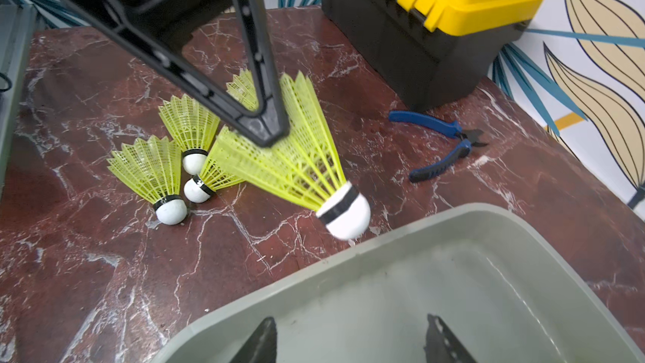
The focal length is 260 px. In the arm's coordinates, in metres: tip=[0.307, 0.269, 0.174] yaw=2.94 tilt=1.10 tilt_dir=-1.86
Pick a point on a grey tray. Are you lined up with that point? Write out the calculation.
Grey tray: at (386, 242)
Spot straight below the gripper: (319, 359)
Offset right in the picture ~ 0.048 m
Offset up in the picture ~ 0.077 m
Picture right, in the arm's axes = (cos(yaw), sin(yaw)) = (cos(2.94), sin(2.94)) = (-0.980, 0.200)
Picture up, in the arm's axes = (-sin(yaw), cos(yaw)) = (-0.200, -0.980)
Move = offset right * picture right + offset up * picture up = 0.048 * (-0.980, 0.200) + 0.077 * (-0.200, -0.980) = (-0.062, -0.066) m
Target = tip + move = (0.307, 0.269) + (-0.062, -0.066) = (0.245, 0.203) m
Distance to move = sqrt((-0.062)**2 + (-0.066)**2) = 0.091 m
Lined up (within 0.02 m)? 0.091 >= 0.02, so no
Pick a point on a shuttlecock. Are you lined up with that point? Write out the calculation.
Shuttlecock: at (303, 165)
Spot straight below the gripper: (319, 359)
Offset right in the picture ~ -0.026 m
Offset up in the picture ~ 0.067 m
Picture right, in the arm's axes = (cos(yaw), sin(yaw)) = (cos(2.94), sin(2.94)) = (-0.980, 0.200)
Picture up, in the arm's axes = (-sin(yaw), cos(yaw)) = (-0.200, -0.980)
Move = offset right * picture right + offset up * picture up = -0.026 * (-0.980, 0.200) + 0.067 * (-0.200, -0.980) = (0.012, -0.071) m
Target = tip + move = (0.307, 0.269) + (0.012, -0.071) = (0.319, 0.198) m
Distance to move = sqrt(0.012**2 + (-0.071)**2) = 0.072 m
Lined up (within 0.02 m)? 0.072 >= 0.02, so no
